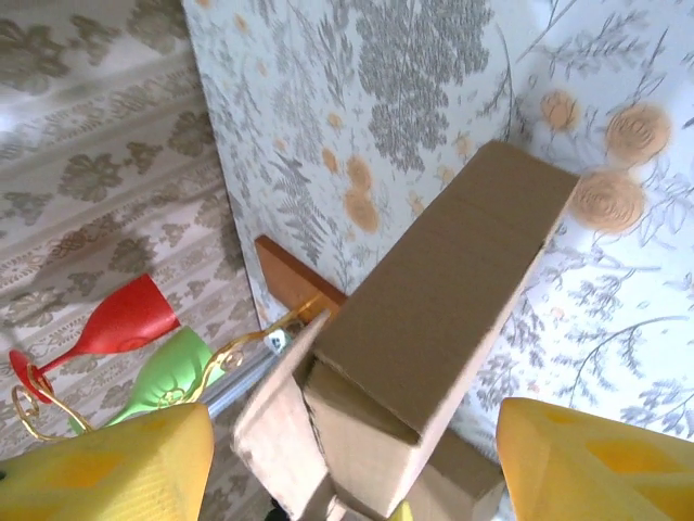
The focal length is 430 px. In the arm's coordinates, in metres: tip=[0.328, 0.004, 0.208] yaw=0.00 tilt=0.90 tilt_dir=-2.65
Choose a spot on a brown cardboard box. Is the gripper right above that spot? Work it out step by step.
Brown cardboard box: at (401, 353)
Where the gripper would land: (683, 117)
Gap right in the image ≈ -0.020 m
Gap up in the image ≈ -0.042 m
Image right, in the arm's axes = (cos(yaw), sin(yaw)) = (cos(0.00), sin(0.00)) = (1.000, 0.000)
Image up, in the arm's axes = (-sin(yaw), cos(yaw)) = (0.000, 1.000)
Move = gap right · image right + gap up · image up = -0.020 · (1.000, 0.000) + (-0.042) · (0.000, 1.000) = (-0.020, -0.042) m
New position = tip + move = (0.328, 0.004) + (-0.020, -0.042) = (0.308, -0.038) m
Distance to move = √((-0.020)² + (-0.042)²) = 0.047 m
Lined up (within 0.02 m)? 0.047 ≥ 0.02, so no
